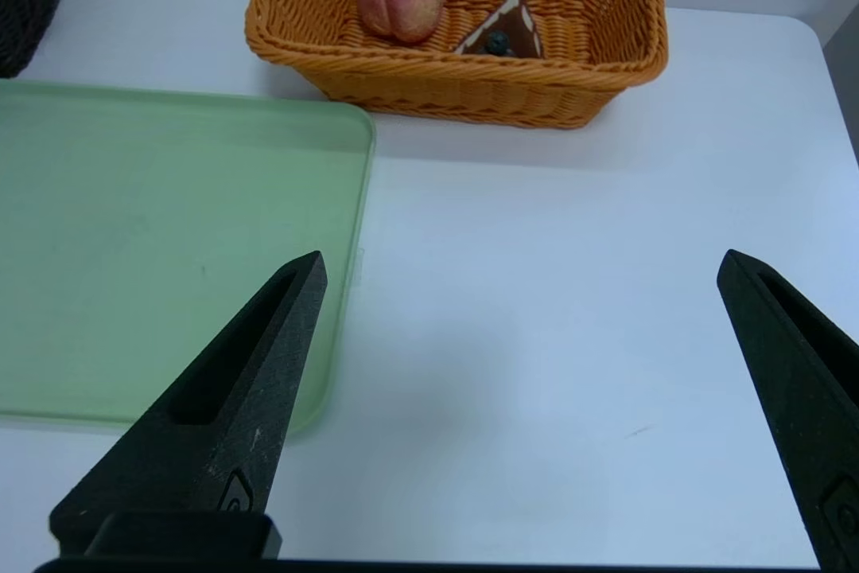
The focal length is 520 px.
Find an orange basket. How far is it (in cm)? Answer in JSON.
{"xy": [604, 34], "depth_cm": 43.3}
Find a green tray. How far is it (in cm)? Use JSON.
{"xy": [148, 196], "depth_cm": 38.8}
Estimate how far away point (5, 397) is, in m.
0.324
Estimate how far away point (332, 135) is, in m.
0.417
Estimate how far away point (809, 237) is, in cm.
39.9
